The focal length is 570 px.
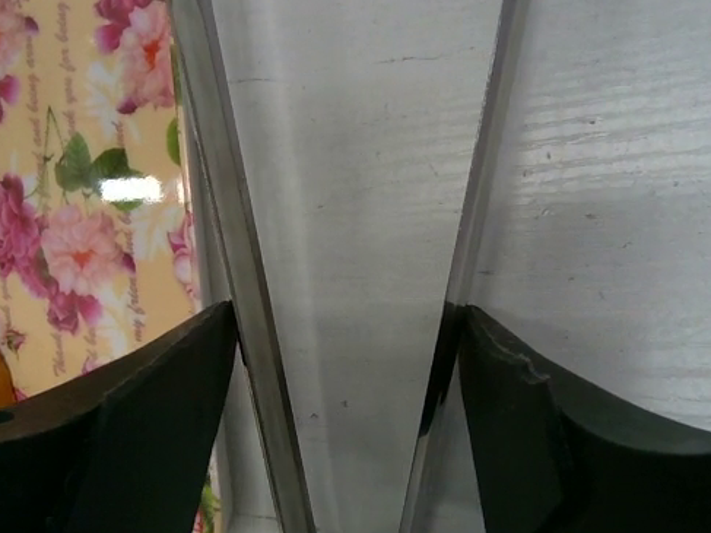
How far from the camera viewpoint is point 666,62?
128 millimetres

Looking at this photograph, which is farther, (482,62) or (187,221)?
(187,221)

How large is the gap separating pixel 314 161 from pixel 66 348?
4.33 inches

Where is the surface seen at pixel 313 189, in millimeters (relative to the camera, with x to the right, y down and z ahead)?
(-12, -22, 163)

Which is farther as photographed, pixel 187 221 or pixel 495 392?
pixel 187 221

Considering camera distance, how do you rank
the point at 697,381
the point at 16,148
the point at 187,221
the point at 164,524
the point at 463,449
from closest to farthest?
1. the point at 164,524
2. the point at 697,381
3. the point at 463,449
4. the point at 187,221
5. the point at 16,148

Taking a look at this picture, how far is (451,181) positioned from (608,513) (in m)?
0.101

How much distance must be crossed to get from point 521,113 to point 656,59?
0.032m

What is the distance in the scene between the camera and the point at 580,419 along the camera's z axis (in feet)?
0.250

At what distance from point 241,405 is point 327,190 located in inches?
2.79

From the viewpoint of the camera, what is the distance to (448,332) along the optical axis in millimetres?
152

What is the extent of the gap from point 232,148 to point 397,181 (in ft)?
0.166

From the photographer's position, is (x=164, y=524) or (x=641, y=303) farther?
(x=641, y=303)

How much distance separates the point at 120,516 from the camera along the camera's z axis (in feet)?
0.284

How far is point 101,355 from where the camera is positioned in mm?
192

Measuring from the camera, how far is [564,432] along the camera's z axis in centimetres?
7.4

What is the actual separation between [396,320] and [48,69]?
0.142 metres

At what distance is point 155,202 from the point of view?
0.179 m

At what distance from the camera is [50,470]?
6.8cm

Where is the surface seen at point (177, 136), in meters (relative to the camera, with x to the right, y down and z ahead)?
(-0.054, -0.040, 0.174)

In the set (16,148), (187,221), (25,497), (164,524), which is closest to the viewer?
(25,497)

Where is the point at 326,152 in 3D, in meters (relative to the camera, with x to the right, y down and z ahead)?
(-0.008, -0.032, 0.161)

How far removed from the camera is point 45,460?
0.067m
